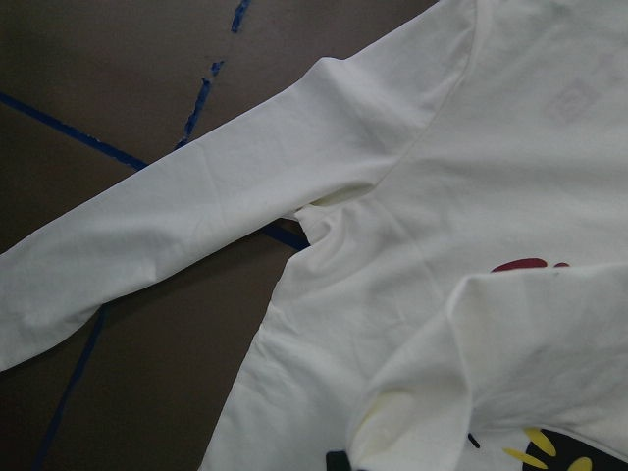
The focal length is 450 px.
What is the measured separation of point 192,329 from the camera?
0.366 m

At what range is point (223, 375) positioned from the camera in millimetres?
346

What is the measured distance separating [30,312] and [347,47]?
390 millimetres

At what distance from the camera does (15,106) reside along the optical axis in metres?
0.523

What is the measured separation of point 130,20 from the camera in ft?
1.526

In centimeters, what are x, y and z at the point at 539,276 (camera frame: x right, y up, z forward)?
(11.0, -2.1, 22.4)

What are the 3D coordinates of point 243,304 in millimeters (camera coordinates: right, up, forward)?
(-55, -55, 350)

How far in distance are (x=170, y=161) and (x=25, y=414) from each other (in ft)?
0.910

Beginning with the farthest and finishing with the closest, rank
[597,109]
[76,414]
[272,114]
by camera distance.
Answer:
[76,414] > [272,114] > [597,109]

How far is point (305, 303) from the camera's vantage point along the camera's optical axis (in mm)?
328

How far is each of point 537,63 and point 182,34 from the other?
31.3 cm

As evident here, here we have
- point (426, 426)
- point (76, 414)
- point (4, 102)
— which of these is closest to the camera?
point (426, 426)

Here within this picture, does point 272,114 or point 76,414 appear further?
point 76,414

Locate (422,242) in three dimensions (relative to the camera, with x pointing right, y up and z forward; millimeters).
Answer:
(71, -6, 302)

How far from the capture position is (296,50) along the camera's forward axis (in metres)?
0.372

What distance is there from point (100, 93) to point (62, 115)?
2.23 inches

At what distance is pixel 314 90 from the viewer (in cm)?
35.7

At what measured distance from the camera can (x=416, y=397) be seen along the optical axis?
199 mm

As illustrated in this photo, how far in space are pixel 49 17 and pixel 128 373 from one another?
16.74 inches

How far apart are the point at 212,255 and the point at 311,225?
92 mm

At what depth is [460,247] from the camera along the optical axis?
0.291 meters

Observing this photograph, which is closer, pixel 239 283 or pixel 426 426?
pixel 426 426
